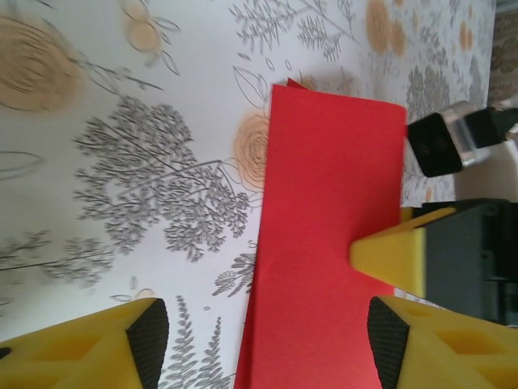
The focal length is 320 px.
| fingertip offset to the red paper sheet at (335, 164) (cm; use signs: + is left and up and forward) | (-4.0, 0.9, 10.1) |
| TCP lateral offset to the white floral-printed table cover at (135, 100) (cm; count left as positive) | 5.0 |
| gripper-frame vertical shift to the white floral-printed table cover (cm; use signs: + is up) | 5.2 |
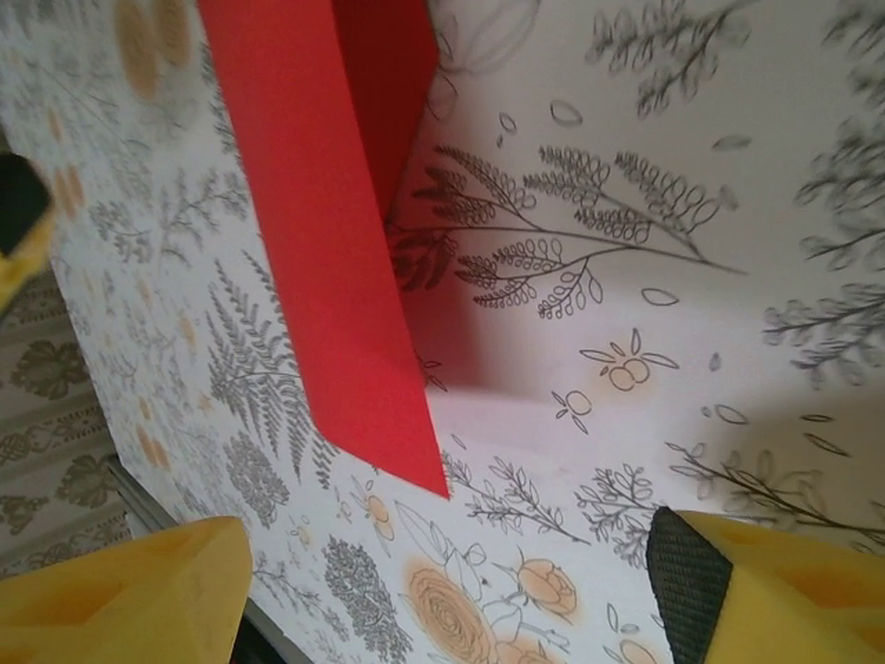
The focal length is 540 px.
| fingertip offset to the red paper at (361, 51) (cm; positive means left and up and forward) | (1.8, 7.7, 5.5) |
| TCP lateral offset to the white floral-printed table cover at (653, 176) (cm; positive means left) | -3.4 |
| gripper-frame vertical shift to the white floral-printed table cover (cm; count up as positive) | 5.7 |
